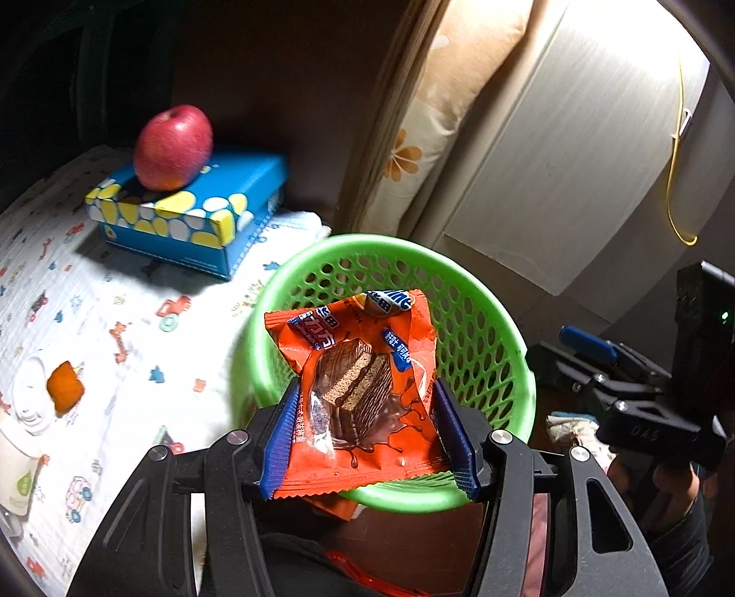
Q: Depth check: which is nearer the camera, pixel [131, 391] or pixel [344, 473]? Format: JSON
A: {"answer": "pixel [344, 473]"}
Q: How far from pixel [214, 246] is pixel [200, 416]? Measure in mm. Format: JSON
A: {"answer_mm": 146}
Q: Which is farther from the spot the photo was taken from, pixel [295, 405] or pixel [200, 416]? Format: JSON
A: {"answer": "pixel [200, 416]"}
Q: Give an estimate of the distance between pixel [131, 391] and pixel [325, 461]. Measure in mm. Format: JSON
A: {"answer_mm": 209}
